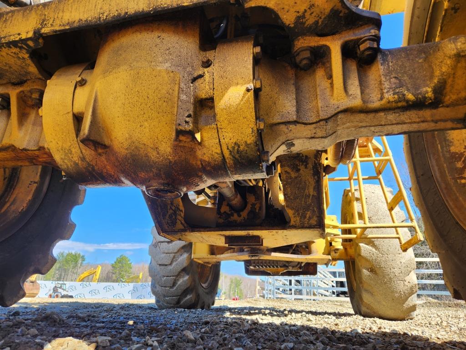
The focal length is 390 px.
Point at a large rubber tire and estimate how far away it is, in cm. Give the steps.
Position in the image: (380, 264)
Edges: (365, 185), (390, 319)
Size in pixels = sqrt((390 - 365)^2 + (319 - 185)^2) = 136 px
True size: about 121.3 cm
Depth = focal length * true size / size in pixels = 390 * 121.3 / 136 = 347.8 cm
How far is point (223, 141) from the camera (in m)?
1.598
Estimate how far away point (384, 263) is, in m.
3.397
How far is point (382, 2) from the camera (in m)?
3.137
